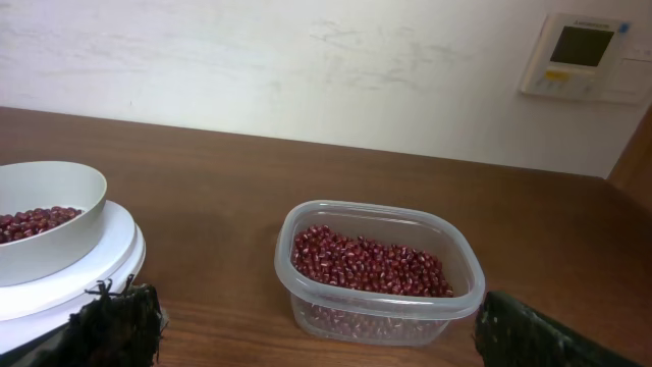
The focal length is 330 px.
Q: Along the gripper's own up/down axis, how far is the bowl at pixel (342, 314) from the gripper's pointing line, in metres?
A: down: 0.117
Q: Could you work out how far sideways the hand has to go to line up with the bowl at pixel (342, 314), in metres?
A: right: 0.014
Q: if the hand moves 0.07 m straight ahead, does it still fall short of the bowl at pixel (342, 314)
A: Yes
